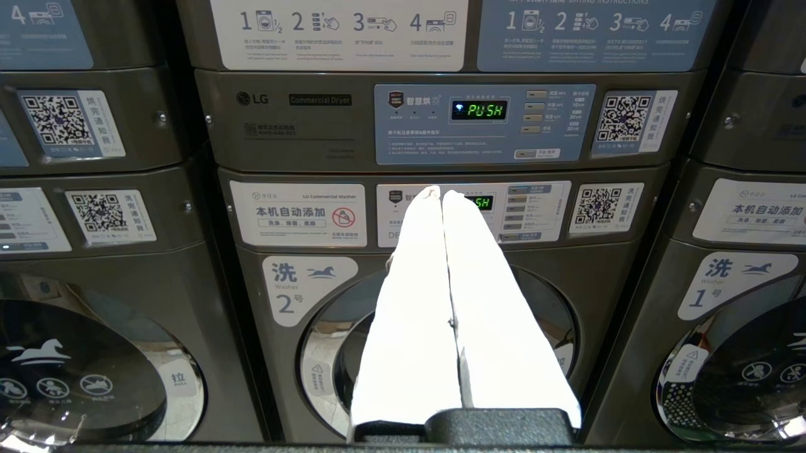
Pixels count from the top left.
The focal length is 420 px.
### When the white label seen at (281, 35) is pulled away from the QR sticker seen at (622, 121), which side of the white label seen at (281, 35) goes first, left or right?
Left

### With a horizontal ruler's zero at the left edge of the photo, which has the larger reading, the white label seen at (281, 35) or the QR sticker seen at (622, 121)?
The QR sticker

